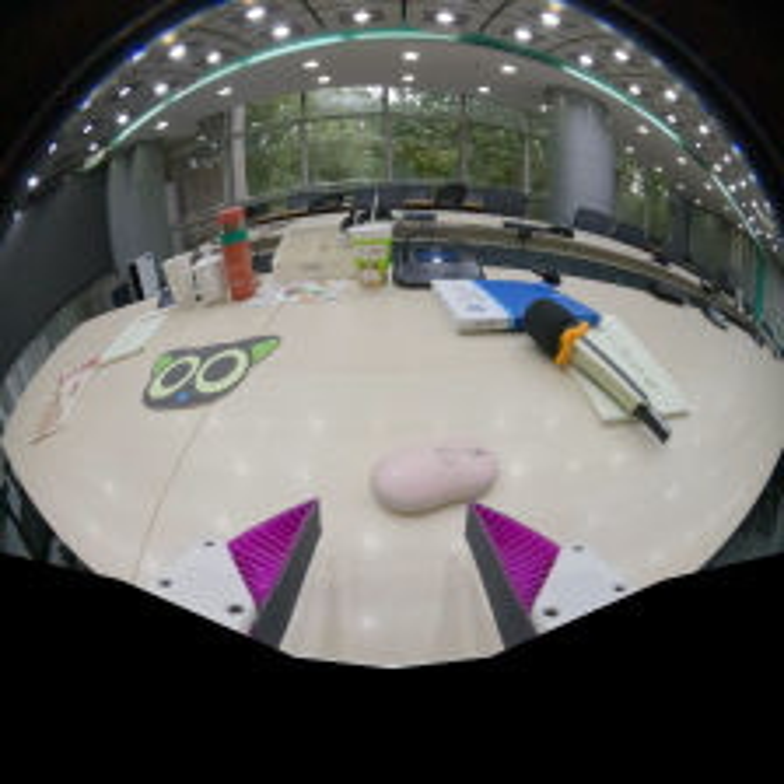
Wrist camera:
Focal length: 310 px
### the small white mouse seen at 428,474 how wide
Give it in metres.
0.047 metres

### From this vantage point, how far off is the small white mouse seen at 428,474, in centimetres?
22.5 centimetres

